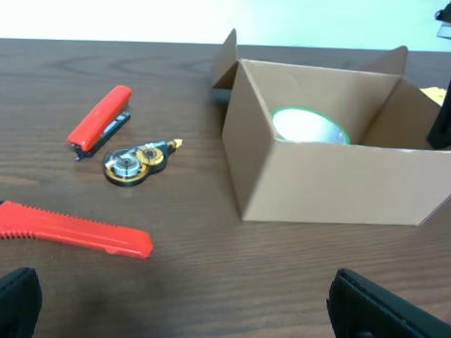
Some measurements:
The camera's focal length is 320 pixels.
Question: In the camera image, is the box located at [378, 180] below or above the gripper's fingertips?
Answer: Above

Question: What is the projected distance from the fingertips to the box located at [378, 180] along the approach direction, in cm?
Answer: Around 16.7 cm

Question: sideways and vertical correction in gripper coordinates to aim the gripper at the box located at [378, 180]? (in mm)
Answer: 168 mm right; 50 mm down

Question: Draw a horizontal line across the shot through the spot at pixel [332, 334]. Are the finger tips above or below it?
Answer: Above

